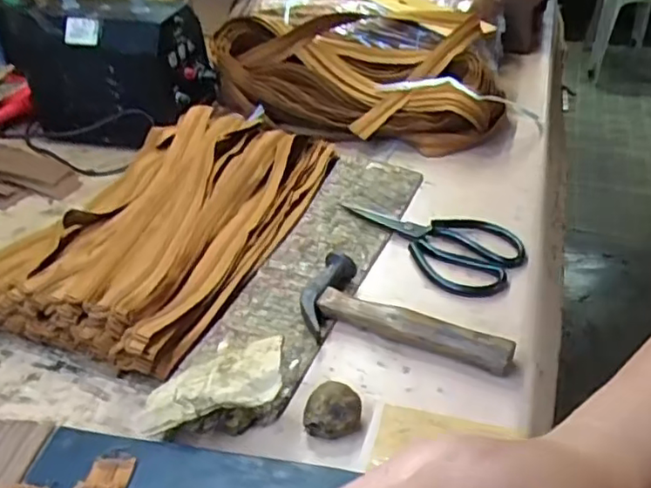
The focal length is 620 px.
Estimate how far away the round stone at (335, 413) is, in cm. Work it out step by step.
Edges: (303, 411), (361, 410)
True size across the line of sight ≈ 4.5 cm
Apparent size = √((361 - 303)² + (411 - 410)²) = 58 px
Depth = focal length · true size / apparent size = 620 · 4.5 / 58 = 48.1 cm
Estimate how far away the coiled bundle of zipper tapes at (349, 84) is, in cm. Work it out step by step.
Edges: (220, 84), (498, 84)
True size across the line of sight ≈ 37.8 cm
Apparent size = 498 - 220 = 278 px
Depth = focal length · true size / apparent size = 620 · 37.8 / 278 = 84.3 cm
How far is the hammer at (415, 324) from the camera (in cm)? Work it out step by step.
Edges: (313, 277), (505, 375)
True size across the line of sight ≈ 19.6 cm
Apparent size = √((505 - 313)² + (375 - 277)²) = 216 px
Depth = focal length · true size / apparent size = 620 · 19.6 / 216 = 56.3 cm
